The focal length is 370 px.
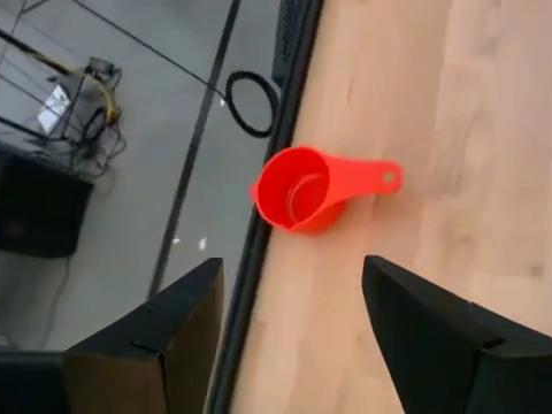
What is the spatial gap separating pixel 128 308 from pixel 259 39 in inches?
59.01

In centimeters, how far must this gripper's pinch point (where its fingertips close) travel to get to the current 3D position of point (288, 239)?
30.2

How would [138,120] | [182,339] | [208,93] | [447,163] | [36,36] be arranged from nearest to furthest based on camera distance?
[182,339] → [447,163] → [208,93] → [138,120] → [36,36]

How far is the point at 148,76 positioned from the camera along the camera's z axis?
7.656 ft

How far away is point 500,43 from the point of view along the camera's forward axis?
0.351 meters

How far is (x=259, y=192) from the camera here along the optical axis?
1.258 feet

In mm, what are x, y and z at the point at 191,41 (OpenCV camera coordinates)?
(-501, -975, 2189)

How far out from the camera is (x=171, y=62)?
7.361 feet

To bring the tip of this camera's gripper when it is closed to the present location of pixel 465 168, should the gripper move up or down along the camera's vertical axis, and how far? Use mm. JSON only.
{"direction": "up", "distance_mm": 54}

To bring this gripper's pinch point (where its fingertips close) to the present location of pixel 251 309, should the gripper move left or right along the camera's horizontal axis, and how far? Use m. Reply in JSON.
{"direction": "left", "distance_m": 0.034}

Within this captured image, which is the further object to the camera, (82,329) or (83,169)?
(83,169)

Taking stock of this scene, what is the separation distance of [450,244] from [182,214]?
1.590 metres

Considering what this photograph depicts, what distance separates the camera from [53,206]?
2.103 m

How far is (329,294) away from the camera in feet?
1.203

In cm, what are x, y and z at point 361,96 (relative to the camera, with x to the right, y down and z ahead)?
(9.4, -12.2, 41.5)

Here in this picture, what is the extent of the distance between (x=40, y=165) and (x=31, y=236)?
401 mm

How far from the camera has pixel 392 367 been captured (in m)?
0.089

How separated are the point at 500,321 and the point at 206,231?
5.386ft

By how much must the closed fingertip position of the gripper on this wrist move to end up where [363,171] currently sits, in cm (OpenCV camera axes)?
(7.1, -5.1, 22.4)

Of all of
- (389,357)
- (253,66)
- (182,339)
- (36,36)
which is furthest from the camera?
(36,36)

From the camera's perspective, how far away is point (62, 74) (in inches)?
102.65

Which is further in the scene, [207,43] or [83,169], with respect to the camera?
[83,169]

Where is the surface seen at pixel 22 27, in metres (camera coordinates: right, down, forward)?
(-2.163, -1.534, 3.094)

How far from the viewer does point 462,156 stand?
339mm

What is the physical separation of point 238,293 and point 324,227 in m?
0.118

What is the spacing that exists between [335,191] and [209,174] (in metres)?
1.488

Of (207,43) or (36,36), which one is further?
(36,36)
